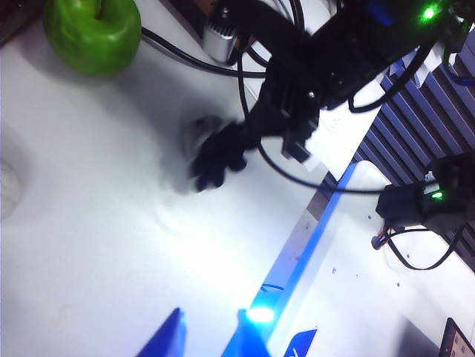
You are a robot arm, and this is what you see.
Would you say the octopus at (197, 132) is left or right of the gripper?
Easy: left.
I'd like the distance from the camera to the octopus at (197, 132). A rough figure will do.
15 inches from the camera.
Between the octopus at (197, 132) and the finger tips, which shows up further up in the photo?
The octopus at (197, 132) is further up in the photo.
